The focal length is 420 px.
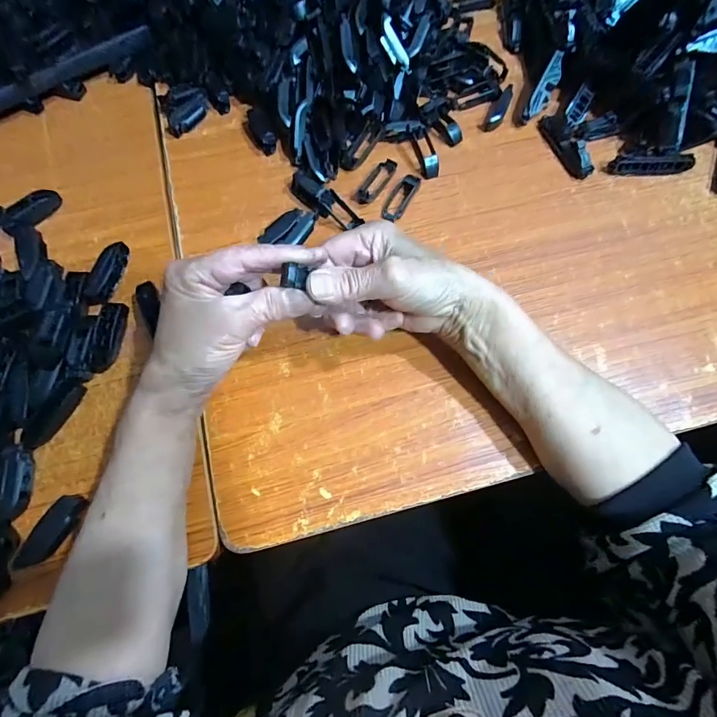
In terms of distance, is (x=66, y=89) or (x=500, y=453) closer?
(x=500, y=453)

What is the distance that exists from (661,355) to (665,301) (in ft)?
0.172

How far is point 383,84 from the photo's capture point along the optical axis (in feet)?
1.326

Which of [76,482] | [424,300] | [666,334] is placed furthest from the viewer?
[666,334]

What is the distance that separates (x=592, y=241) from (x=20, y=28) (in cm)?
59.6

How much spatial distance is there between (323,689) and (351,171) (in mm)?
415

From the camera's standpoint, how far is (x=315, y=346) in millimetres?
351

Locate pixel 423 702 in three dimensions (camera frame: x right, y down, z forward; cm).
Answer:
(3.6, 19.2, 23.2)

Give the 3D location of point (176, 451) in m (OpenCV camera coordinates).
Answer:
(-0.124, 0.063, 0.284)

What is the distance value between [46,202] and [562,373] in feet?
1.572

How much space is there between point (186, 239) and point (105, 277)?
77 mm

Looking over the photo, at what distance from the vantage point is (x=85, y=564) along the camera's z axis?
25.4 cm

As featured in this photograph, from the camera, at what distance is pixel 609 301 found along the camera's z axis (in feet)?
1.210

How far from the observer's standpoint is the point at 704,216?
1.296 feet

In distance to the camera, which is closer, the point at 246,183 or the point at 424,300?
the point at 424,300

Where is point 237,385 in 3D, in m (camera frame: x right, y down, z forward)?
(-0.100, 0.022, 0.342)

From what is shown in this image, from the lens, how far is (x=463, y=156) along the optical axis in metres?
0.419

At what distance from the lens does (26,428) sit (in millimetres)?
324

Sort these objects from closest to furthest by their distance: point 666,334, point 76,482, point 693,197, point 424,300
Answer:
point 424,300, point 76,482, point 666,334, point 693,197

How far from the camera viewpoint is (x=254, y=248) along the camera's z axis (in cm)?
26.9

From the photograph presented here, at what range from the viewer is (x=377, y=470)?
0.321m

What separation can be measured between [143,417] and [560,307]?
343 mm

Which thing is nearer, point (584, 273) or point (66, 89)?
point (584, 273)
